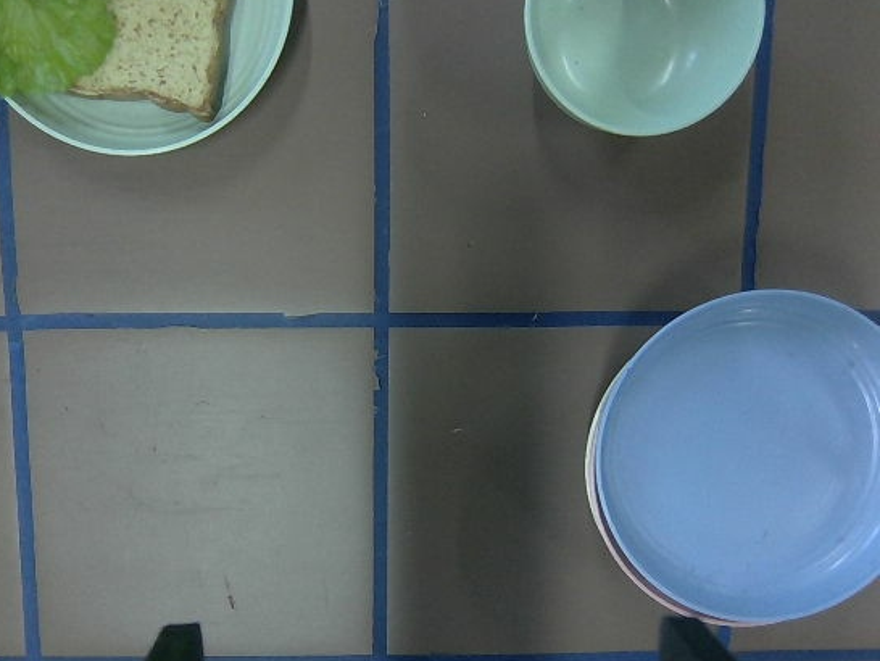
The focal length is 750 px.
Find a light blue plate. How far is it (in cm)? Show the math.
Location: (738, 442)
Edges: (737, 294), (737, 621)
Size in pixels = 621 - 294 = 327 px
Actual size ≈ 21.1 cm
Depth = focal length × actual size / size in pixels = 750 × 21.1 / 327 = 48.4 cm
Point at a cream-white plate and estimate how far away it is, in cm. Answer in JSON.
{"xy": [123, 128], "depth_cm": 46.6}
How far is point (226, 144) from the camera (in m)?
0.48
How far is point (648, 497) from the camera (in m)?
0.50
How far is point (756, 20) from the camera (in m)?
0.42
